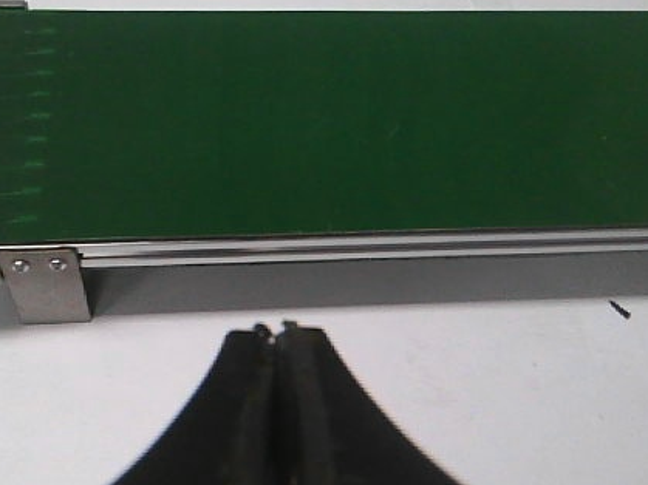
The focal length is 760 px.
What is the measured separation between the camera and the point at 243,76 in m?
0.39

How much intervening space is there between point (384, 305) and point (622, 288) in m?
0.14

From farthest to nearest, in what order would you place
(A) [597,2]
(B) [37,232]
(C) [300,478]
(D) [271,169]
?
(A) [597,2], (D) [271,169], (B) [37,232], (C) [300,478]

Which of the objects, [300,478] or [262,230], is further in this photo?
[262,230]

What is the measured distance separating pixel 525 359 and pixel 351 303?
0.09m

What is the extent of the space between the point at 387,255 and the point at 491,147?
8.0cm

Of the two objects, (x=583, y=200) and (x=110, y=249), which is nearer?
(x=110, y=249)

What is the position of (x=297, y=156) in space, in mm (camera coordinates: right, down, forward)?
(-13, -42, 366)

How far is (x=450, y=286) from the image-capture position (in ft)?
1.39

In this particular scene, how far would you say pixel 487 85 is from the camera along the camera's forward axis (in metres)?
0.41

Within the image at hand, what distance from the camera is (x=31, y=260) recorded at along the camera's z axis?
0.32m

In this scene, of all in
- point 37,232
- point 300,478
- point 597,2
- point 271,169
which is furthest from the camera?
point 597,2

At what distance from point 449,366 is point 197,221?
0.500 ft

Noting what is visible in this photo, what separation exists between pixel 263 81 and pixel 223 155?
54 mm

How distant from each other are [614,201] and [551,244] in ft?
0.13

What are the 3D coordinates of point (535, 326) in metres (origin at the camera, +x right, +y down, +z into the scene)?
(0.112, 0.044, 0.416)

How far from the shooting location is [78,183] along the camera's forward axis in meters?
0.34

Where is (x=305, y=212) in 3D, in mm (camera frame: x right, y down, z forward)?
(-9, -14, 349)

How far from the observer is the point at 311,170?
14.27 inches

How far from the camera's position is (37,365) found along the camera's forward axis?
365 millimetres

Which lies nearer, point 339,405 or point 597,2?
point 339,405

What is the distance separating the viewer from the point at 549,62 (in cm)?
42.4

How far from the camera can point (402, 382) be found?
15.32 inches
